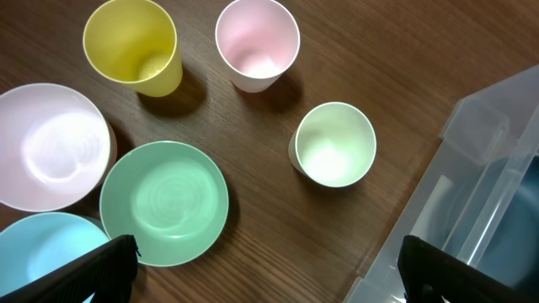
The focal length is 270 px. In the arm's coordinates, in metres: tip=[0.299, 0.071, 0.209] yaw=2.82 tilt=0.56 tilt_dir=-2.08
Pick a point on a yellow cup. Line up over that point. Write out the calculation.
Yellow cup: at (131, 50)
Spot straight below the gripper: (245, 198)
Offset right in the image ~ -0.124 m
Offset up in the image ~ 0.158 m
Image right, in the arm's axes = (cos(yaw), sin(yaw)) = (cos(2.82), sin(2.82)) = (-0.949, 0.316)
Image up, in the arm's axes = (-sin(yaw), cos(yaw)) = (-0.316, -0.949)
Move = offset right * image right + offset up * image up = -0.124 * (-0.949, 0.316) + 0.158 * (-0.316, -0.949) = (0.068, -0.189) m
Goal = tip + move = (0.299, 0.071) + (0.068, -0.189) = (0.367, -0.118) m
Distance to move = sqrt(0.068**2 + (-0.189)**2) = 0.201 m
Lined up before the move (within 0.02 m)? 0.201 >= 0.02, so no
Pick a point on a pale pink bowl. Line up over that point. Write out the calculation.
Pale pink bowl: at (56, 134)
Spot straight below the gripper: (245, 198)
Offset right in the image ~ -0.206 m
Offset up in the image ~ 0.068 m
Image right, in the arm's axes = (cos(yaw), sin(yaw)) = (cos(2.82), sin(2.82)) = (-0.949, 0.316)
Image up, in the arm's axes = (-sin(yaw), cos(yaw)) = (-0.316, -0.949)
Move = offset right * image right + offset up * image up = -0.206 * (-0.949, 0.316) + 0.068 * (-0.316, -0.949) = (0.174, -0.130) m
Goal = tip + move = (0.299, 0.071) + (0.174, -0.130) = (0.473, -0.059) m
Distance to move = sqrt(0.174**2 + (-0.130)**2) = 0.217 m
Lined up before the move (within 0.02 m)? 0.217 >= 0.02, so no
